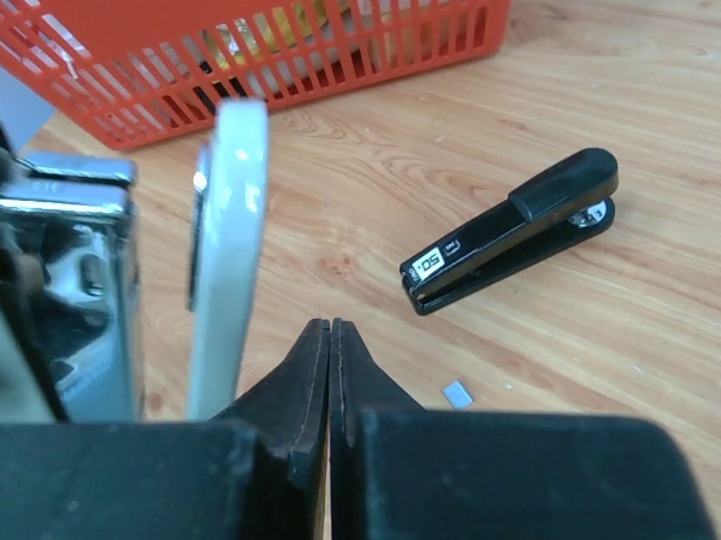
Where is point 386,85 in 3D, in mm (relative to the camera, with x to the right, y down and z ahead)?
(23, -165, 466)

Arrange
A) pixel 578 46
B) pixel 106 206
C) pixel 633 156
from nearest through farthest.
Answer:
pixel 106 206 < pixel 633 156 < pixel 578 46

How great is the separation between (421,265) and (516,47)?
0.241 metres

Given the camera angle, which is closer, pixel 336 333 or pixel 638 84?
pixel 336 333

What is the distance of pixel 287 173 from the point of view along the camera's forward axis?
0.445m

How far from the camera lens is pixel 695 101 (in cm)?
39.2

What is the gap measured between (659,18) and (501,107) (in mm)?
147

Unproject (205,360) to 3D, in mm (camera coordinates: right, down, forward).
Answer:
(-26, 15, 86)

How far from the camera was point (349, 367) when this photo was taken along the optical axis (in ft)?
0.340

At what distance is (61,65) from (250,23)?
156mm

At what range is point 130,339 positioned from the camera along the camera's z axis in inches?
3.63

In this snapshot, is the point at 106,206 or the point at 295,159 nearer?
the point at 106,206

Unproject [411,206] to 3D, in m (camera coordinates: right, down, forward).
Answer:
(0.038, -0.049, 0.403)

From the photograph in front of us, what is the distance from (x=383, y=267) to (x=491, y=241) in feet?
0.290

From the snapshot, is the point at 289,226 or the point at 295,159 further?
the point at 295,159

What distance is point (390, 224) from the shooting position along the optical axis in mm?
400

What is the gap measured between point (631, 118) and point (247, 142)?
0.400 meters

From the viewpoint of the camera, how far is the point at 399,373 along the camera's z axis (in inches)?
13.57

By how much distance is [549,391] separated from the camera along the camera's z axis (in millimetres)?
320

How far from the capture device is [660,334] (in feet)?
1.058

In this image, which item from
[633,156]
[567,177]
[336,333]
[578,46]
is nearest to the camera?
[336,333]

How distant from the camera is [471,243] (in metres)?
0.328

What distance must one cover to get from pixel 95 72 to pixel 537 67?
1.185 ft
